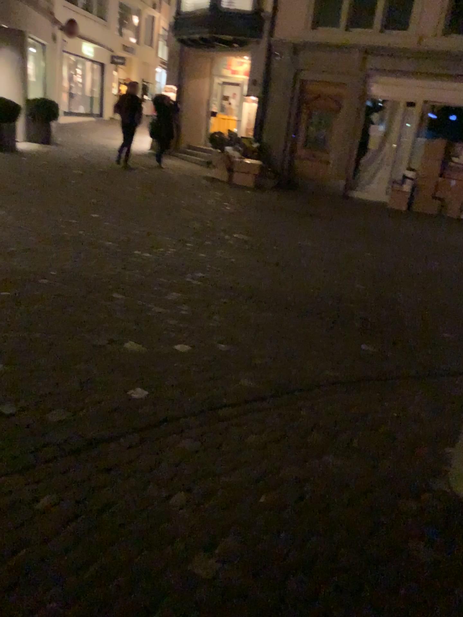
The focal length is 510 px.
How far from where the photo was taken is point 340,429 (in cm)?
258

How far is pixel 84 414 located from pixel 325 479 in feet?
3.76

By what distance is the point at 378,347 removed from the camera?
12.2ft

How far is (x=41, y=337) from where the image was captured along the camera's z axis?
3.07 m

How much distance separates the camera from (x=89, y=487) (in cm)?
195

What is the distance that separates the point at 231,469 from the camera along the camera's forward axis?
85.0 inches

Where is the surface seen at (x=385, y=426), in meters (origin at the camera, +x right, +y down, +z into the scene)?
(0.81, 0.65, 2.64)

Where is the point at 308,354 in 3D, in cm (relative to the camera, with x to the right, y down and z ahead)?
(52, 35, 342)

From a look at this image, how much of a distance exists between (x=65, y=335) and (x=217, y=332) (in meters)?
1.00

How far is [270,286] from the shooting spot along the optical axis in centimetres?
470

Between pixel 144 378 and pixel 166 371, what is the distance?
0.15 metres

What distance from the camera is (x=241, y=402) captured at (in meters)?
2.71

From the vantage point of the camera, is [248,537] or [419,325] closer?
[248,537]

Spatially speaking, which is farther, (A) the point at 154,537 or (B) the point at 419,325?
(B) the point at 419,325

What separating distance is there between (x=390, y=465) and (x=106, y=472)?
126 cm

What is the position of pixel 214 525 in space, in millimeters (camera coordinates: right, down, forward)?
(-58, 808, 1838)

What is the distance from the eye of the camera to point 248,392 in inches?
111

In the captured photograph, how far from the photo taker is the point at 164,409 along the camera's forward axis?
8.33 ft

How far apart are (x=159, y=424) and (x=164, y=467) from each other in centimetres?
32

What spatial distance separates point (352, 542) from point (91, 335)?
6.57ft
